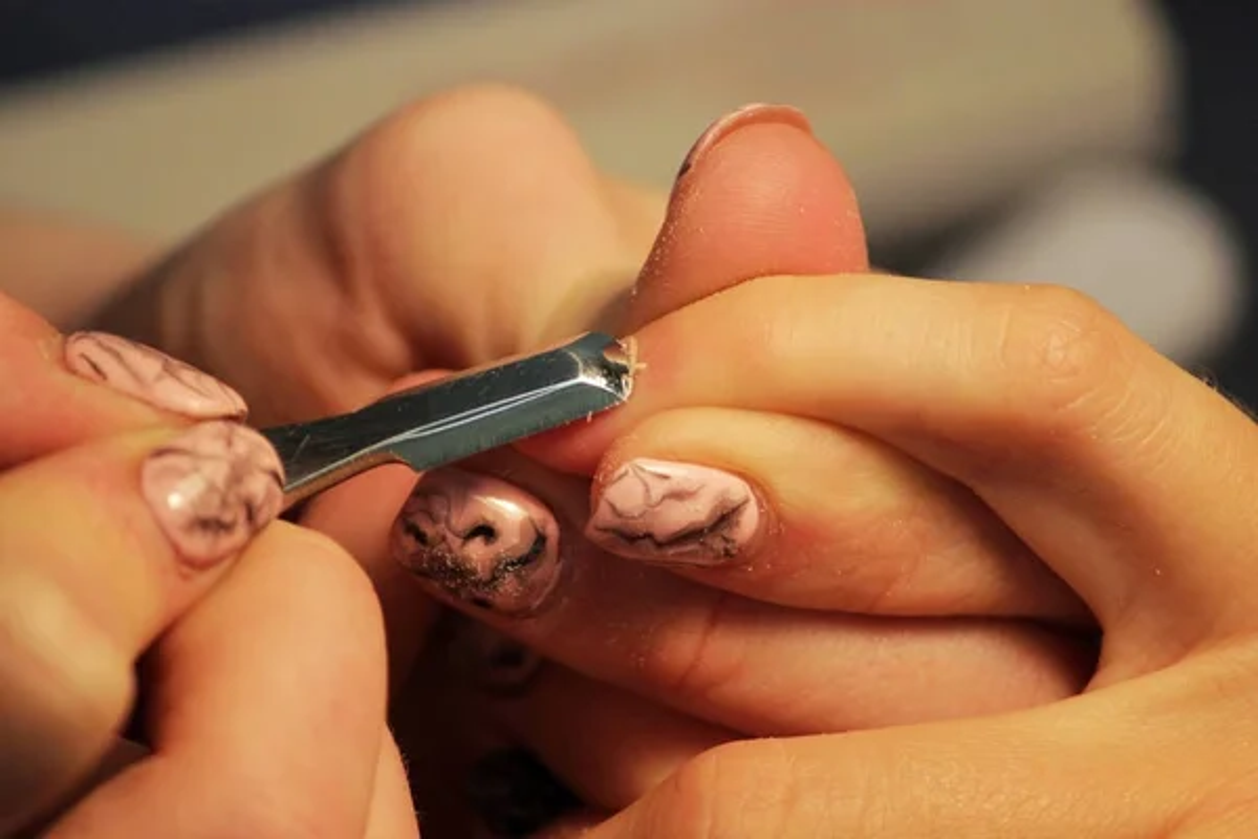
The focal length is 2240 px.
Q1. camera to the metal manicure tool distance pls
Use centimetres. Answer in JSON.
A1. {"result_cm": 18.5}

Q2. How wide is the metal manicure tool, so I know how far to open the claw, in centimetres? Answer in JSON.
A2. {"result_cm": 0.6}

